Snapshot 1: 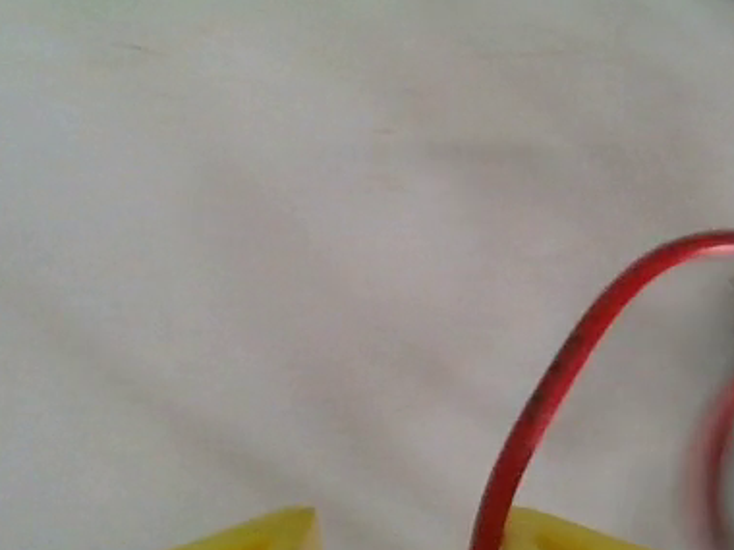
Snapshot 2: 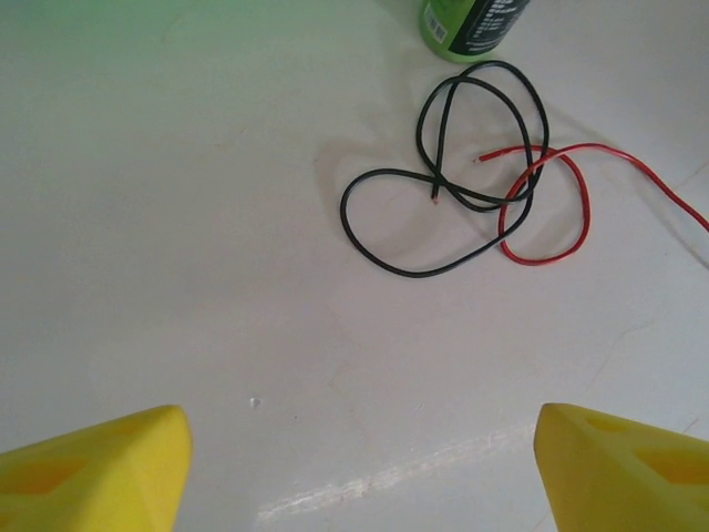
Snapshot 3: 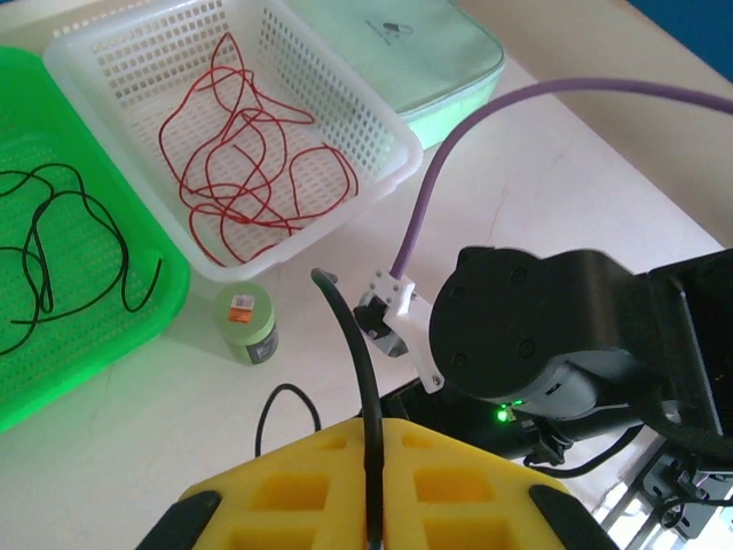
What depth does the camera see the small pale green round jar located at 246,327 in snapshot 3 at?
about 367 mm
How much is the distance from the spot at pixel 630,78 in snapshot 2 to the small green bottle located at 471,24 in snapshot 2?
about 118 mm
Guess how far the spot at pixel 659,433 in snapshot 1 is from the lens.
about 154 mm
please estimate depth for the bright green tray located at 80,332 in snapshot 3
about 444 mm
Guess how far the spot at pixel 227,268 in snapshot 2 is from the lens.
about 225 mm
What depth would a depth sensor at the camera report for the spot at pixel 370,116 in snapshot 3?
about 499 mm
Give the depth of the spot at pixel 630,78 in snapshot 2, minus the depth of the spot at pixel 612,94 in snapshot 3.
-417 mm
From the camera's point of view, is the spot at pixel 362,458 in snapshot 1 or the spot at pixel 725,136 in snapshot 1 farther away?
the spot at pixel 725,136 in snapshot 1
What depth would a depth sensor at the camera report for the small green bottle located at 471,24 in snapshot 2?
about 213 mm
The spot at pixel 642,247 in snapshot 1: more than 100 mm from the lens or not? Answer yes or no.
yes
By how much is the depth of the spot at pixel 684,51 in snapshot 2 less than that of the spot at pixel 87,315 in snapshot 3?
187 mm
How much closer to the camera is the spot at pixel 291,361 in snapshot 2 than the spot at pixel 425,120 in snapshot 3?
312 mm
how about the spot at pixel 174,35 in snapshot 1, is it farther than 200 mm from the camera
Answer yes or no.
no
